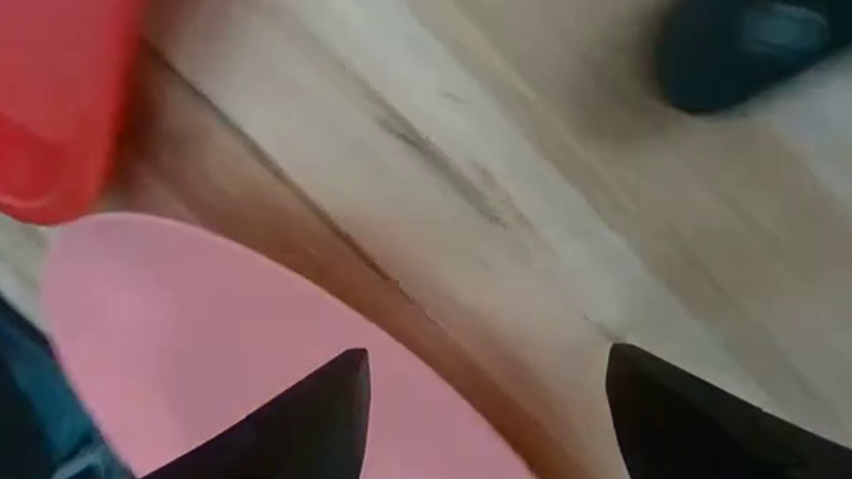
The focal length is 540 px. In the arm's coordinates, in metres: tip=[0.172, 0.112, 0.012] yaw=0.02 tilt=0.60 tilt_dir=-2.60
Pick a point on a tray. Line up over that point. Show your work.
Tray: pixel (15, 89)
Going straight down, the gripper lands at: (534, 295)
Gap right in the image ≈ -0.177 m
Gap up in the image ≈ 0.025 m
Image right, in the arm's axes = (cos(yaw), sin(yaw)) = (cos(0.02), sin(0.02)) = (1.000, 0.020)
Image up, in the arm's axes = (-sin(yaw), cos(yaw)) = (-0.020, 1.000)
Move = gap right · image right + gap up · image up = -0.177 · (1.000, 0.020) + 0.025 · (-0.020, 1.000) = (-0.177, 0.021) m
Goal = tip + move = (0.172, 0.112) + (-0.177, 0.021) = (-0.005, 0.133) m
Distance to move = √((-0.177)² + 0.021²) = 0.178 m
Already lined up (within 0.02 m)? 0.178 ≥ 0.02, so no
